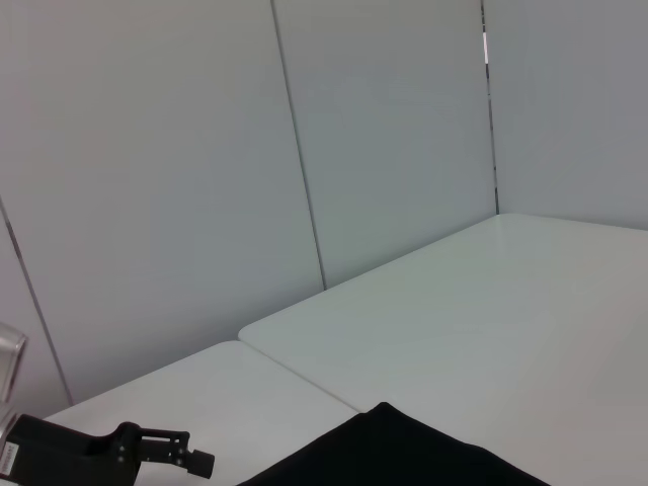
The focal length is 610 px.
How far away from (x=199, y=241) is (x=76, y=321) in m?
0.185

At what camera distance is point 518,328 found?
726 mm

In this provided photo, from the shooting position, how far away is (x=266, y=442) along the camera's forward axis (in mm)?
600

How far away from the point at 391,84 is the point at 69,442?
68.8 cm

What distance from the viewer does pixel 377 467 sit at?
532 millimetres

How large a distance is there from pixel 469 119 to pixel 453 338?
0.457m

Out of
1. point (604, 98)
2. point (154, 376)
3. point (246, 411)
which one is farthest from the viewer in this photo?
point (604, 98)

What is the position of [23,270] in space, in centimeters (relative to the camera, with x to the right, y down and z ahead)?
(-36.7, 3.1, 74.3)

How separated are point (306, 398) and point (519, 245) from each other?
0.481 meters

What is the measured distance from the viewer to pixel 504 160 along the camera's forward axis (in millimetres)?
1078

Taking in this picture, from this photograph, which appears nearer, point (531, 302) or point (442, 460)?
point (442, 460)

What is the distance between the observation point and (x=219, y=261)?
865mm

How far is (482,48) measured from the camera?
1.019m

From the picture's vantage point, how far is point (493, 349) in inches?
27.20

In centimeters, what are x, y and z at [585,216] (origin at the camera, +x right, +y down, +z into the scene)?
(41.5, -4.6, 100.5)

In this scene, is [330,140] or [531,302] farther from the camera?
[330,140]

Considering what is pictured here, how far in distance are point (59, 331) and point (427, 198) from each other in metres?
0.596

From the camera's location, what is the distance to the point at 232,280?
2.894 ft

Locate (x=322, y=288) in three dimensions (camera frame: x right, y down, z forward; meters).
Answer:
(-0.012, 0.068, 0.963)

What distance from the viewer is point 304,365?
0.733 m

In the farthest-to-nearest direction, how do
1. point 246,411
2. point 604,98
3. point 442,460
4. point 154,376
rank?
point 604,98 > point 154,376 > point 246,411 > point 442,460

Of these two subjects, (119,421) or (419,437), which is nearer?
(419,437)

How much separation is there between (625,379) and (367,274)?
0.444m
